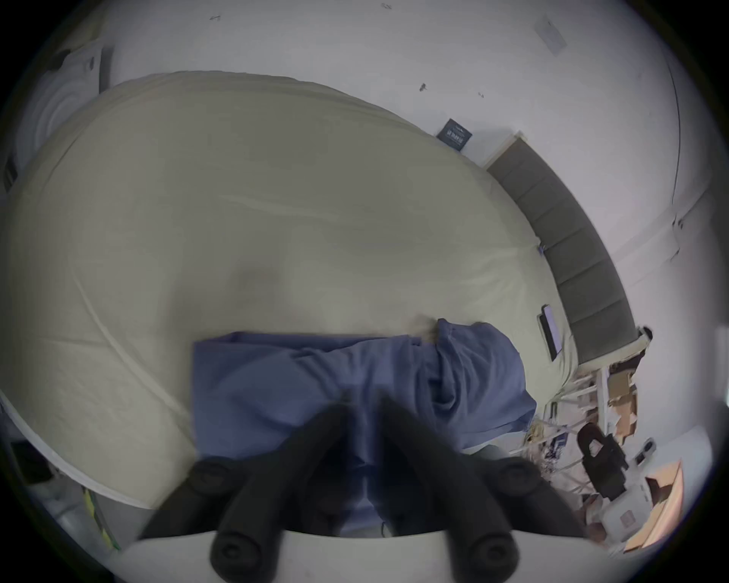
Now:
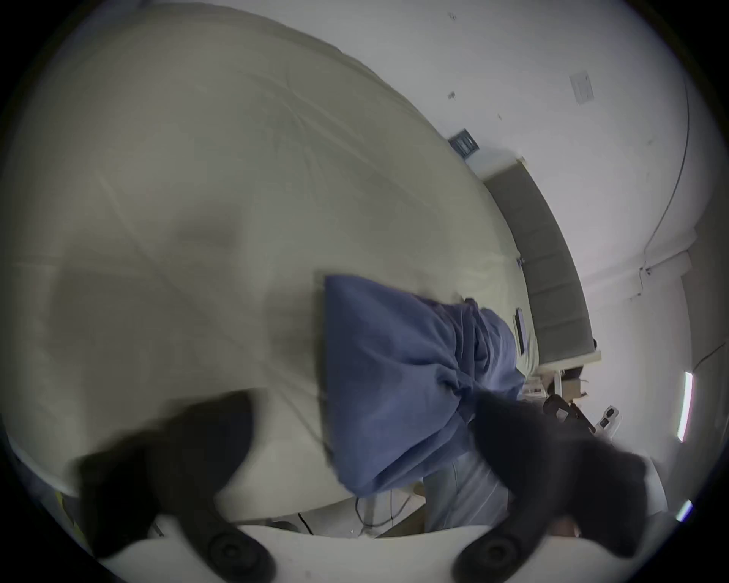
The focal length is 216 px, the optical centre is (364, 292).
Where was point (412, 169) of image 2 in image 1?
[364, 187]
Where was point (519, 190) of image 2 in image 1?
[526, 170]
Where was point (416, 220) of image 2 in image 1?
[359, 247]
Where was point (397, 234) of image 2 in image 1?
[328, 271]
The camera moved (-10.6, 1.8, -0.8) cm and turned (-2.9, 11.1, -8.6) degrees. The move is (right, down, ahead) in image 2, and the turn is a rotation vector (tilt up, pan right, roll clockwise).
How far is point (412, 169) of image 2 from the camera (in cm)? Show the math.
In image 1: (364, 187)
Lens distortion: too large to triangulate
Depth by eye: about 29.3 cm
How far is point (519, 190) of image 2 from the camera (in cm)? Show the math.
In image 1: (526, 170)
Lens distortion: too large to triangulate
Depth by eye: about 86.5 cm
